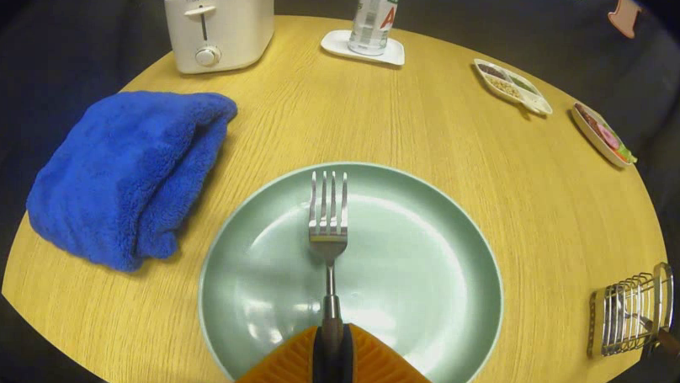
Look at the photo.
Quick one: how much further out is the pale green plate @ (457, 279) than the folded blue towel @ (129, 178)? 0.043 m
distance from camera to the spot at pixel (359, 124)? 0.279 m
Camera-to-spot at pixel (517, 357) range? 0.148 m
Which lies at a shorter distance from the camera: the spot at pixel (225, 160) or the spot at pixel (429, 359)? the spot at pixel (429, 359)
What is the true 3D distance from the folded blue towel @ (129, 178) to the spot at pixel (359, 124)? 0.223 m
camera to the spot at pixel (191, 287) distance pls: 0.158 m
